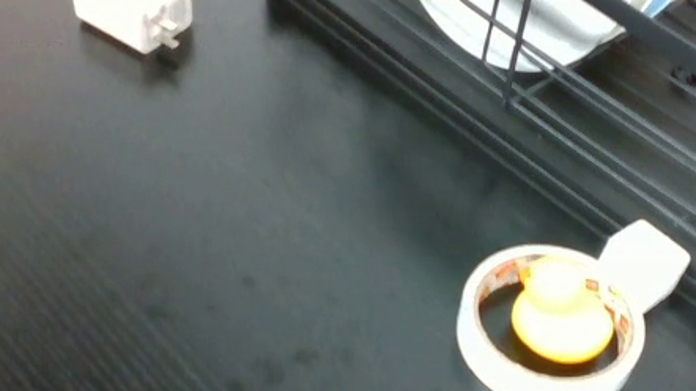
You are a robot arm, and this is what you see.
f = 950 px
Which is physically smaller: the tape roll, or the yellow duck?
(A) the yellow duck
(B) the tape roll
A
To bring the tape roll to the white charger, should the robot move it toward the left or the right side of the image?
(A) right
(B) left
B
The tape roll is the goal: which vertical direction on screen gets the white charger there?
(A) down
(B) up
A
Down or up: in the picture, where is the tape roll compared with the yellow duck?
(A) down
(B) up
A
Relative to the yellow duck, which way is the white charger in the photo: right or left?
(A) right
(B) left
B
